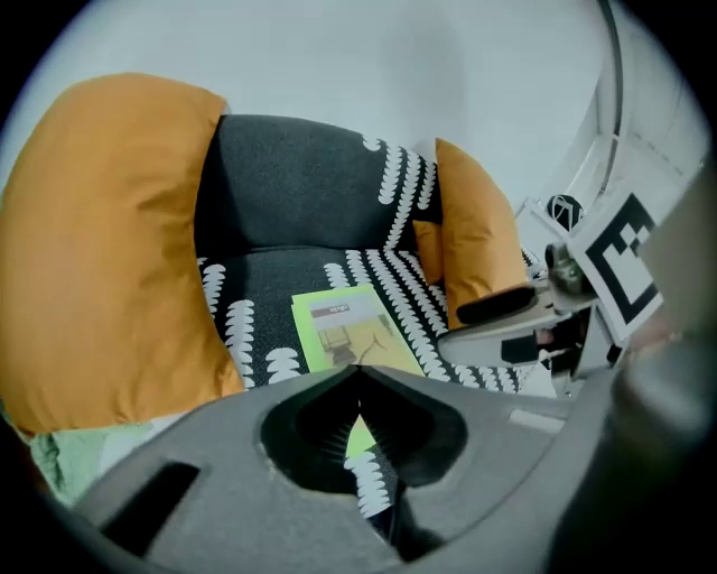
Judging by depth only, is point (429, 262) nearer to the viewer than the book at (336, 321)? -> no
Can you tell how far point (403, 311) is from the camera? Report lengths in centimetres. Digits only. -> 36.6
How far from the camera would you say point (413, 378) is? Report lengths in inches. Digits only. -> 3.3
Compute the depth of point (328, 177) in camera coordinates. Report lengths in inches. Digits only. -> 13.2
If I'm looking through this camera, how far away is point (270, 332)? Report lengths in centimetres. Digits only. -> 24.3
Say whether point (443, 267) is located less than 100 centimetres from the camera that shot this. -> yes
